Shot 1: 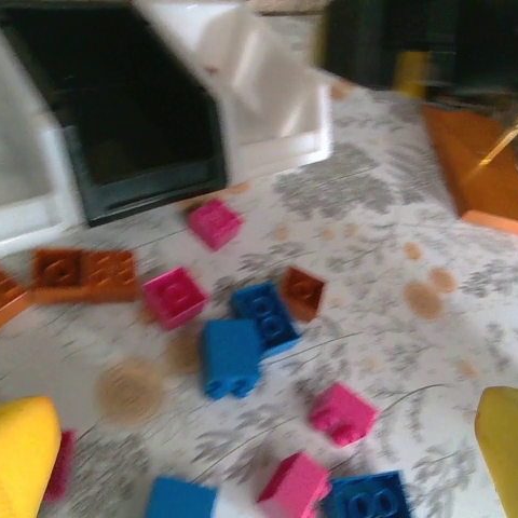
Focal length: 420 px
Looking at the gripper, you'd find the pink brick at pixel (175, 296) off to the left in this shot.
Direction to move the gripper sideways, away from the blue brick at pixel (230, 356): right.
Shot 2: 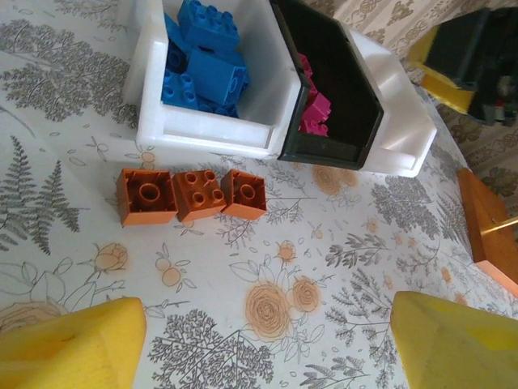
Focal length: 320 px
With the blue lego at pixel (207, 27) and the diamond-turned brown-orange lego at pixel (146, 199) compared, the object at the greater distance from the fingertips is the blue lego.
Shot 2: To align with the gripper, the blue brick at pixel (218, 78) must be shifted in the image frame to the right.
